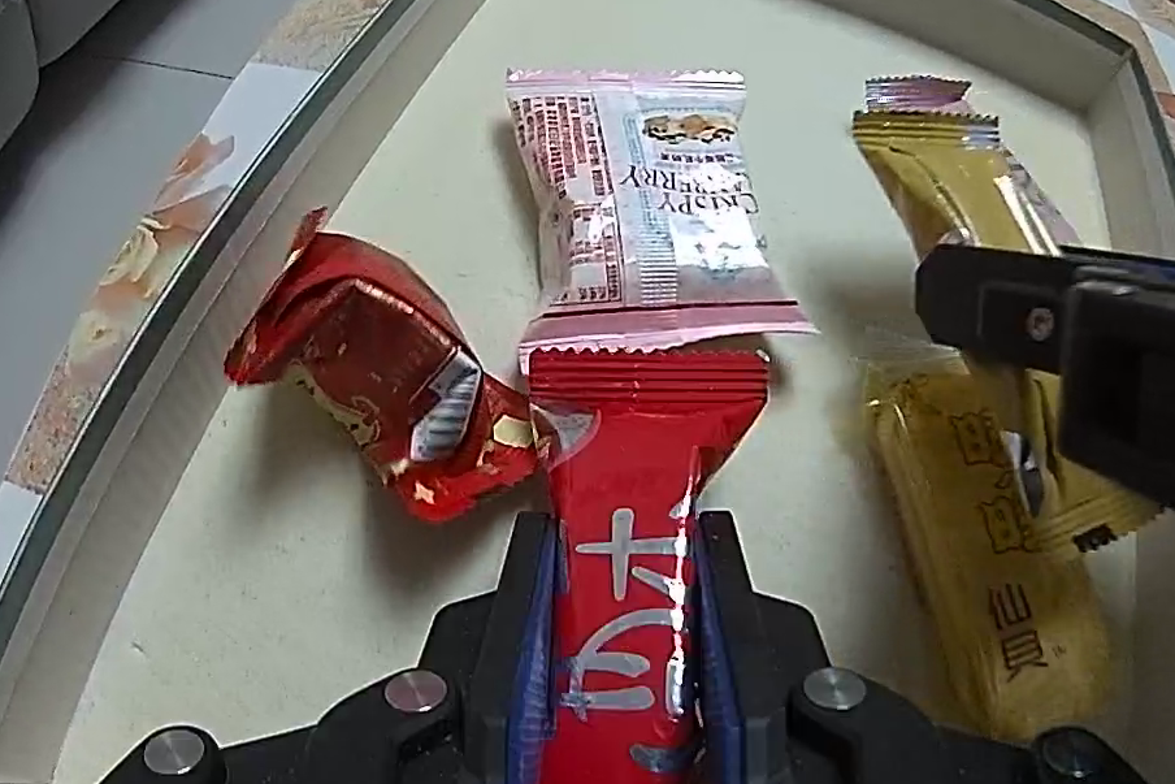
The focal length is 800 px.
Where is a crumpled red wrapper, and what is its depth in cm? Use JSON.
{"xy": [378, 373], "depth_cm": 11.9}
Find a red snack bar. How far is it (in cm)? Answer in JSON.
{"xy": [632, 567], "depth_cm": 10.5}
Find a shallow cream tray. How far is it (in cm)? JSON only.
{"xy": [467, 79], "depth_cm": 19.6}
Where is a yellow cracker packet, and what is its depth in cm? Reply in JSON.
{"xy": [998, 581], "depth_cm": 12.9}
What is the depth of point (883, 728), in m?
0.070
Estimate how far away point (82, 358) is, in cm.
14.1
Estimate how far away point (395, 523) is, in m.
0.133
